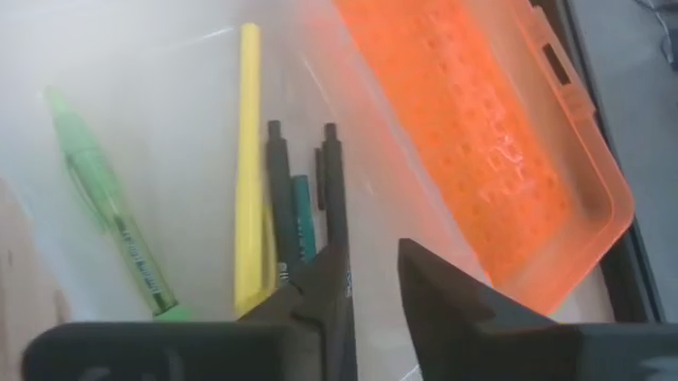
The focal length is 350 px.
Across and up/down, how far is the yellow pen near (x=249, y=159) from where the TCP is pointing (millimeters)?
left by 51 mm, up by 16 mm

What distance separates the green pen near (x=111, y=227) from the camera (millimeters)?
~135 mm

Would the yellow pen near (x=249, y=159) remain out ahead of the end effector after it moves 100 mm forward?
no

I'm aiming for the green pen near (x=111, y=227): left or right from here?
left

